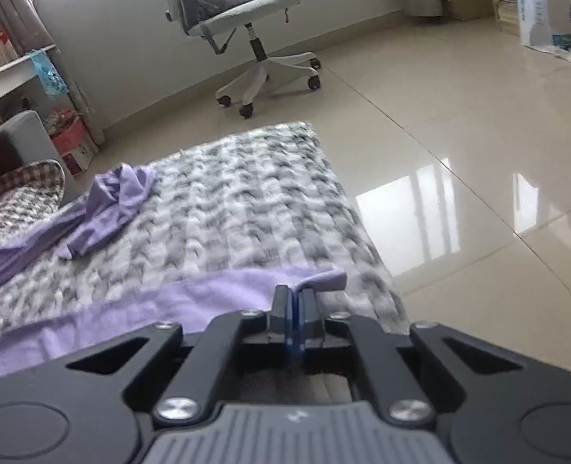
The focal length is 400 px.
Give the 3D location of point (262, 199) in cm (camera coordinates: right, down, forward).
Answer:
(-2.0, -2.8, 33.7)

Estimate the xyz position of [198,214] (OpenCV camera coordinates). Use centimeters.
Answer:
(-7.6, -1.5, 34.0)

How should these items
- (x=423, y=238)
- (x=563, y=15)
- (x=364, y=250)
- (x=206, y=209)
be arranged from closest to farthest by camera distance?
(x=364, y=250)
(x=206, y=209)
(x=423, y=238)
(x=563, y=15)

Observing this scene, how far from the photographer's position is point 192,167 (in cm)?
42.6

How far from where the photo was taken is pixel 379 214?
91.4 cm

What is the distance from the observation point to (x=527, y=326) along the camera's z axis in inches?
21.63

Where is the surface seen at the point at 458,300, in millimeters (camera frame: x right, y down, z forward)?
(305, 126, 651)

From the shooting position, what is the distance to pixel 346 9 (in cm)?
212.5

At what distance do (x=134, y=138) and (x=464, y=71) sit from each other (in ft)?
5.83

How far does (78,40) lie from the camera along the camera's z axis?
76.95 inches

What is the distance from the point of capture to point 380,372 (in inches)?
2.68

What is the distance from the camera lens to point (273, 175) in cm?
37.6

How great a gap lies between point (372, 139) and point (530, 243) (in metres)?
0.65

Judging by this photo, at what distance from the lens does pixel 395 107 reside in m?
1.31

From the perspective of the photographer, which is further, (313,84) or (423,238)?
(313,84)

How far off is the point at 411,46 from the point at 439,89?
2.030 ft

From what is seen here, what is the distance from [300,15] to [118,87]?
1.20m

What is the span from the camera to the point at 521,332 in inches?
21.61

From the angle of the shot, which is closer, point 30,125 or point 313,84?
point 30,125

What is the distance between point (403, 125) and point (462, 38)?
0.91 m

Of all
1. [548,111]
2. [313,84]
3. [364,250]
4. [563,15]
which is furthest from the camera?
[313,84]

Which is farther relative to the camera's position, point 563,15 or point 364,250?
point 563,15

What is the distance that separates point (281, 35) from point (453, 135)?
1520mm
